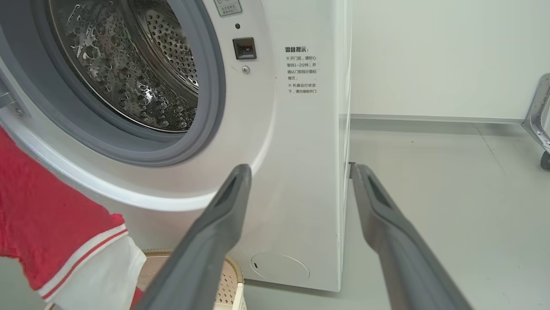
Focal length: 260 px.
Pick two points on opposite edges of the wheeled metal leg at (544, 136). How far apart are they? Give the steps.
Real span ≈ 23.2 cm
Edges: (537, 88), (549, 169)
Span in pixels = √((549 − 537)² + (169 − 88)²) = 82 px
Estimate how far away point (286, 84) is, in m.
0.242
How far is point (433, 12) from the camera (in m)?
0.666
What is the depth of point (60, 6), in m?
0.371
